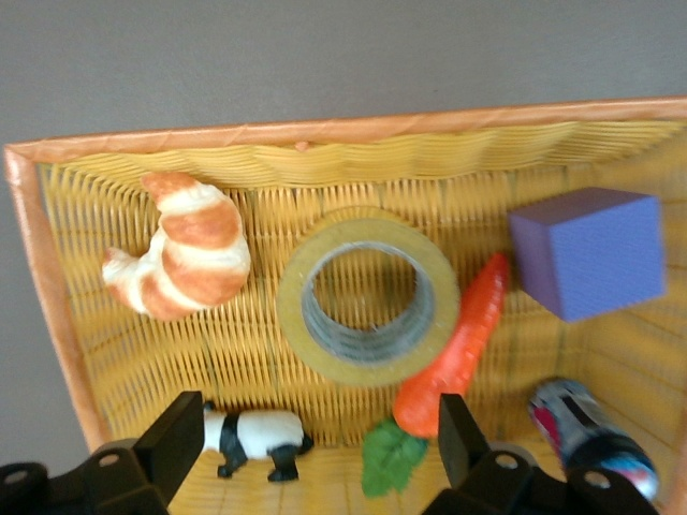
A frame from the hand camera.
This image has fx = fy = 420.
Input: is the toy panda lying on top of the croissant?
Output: no, the panda is well below the croissant in the photo.
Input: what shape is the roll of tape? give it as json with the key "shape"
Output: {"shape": "ring"}
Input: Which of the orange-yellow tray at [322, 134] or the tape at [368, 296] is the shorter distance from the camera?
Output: the orange-yellow tray
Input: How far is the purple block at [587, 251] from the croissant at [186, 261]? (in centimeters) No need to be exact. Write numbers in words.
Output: twenty-three centimetres
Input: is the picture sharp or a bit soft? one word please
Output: soft
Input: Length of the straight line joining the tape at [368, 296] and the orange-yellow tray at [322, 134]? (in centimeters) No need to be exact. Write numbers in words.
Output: thirteen centimetres
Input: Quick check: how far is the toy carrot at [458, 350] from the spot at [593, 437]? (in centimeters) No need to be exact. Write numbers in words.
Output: ten centimetres
